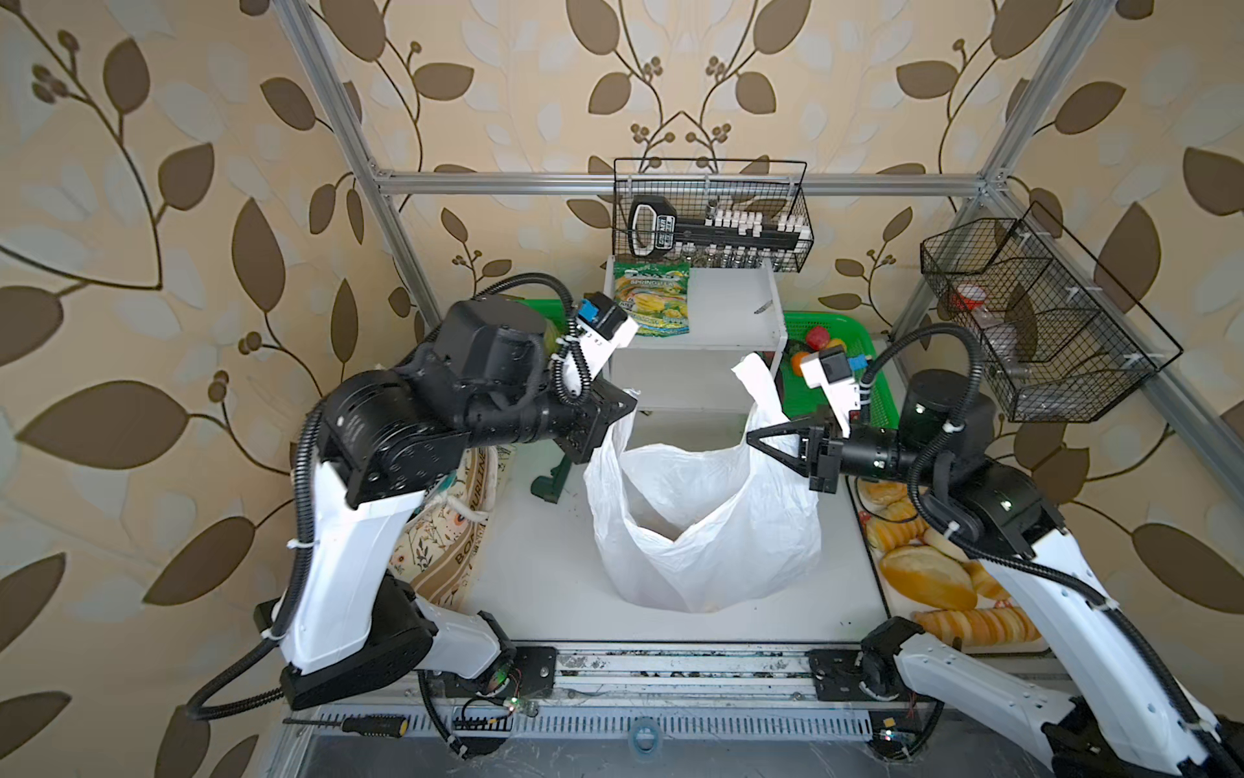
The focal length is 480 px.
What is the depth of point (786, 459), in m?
0.54
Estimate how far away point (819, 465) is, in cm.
49.2
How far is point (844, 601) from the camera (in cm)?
82.5
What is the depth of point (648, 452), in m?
0.66
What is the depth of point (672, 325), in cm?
76.0
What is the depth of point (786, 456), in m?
0.55
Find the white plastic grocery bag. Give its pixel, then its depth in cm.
(689, 527), 57.6 cm
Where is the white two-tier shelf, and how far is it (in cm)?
(730, 306), 81.5 cm
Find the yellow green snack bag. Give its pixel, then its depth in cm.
(656, 297), 78.3 cm
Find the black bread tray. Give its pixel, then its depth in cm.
(933, 583), 77.9 cm
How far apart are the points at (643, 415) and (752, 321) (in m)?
0.38
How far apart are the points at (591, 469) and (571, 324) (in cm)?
20.7
